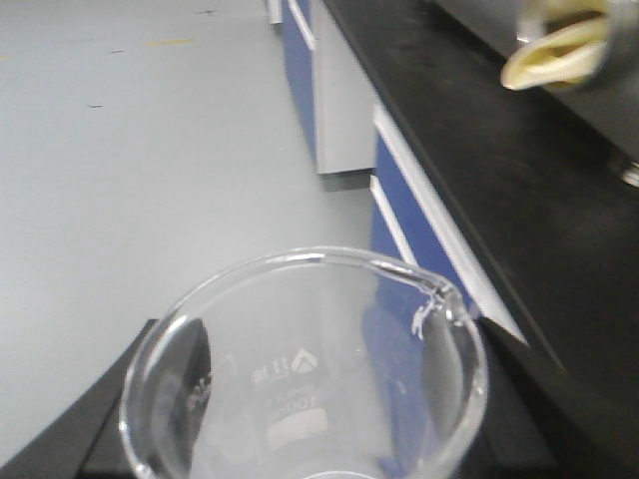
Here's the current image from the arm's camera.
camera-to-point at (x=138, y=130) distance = 2.13 meters
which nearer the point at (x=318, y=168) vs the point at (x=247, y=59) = The point at (x=318, y=168)
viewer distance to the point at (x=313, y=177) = 1.85 meters
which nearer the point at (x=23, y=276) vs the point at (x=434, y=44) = The point at (x=434, y=44)
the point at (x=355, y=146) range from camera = 1.67 meters
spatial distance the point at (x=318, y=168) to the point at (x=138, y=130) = 0.90 meters
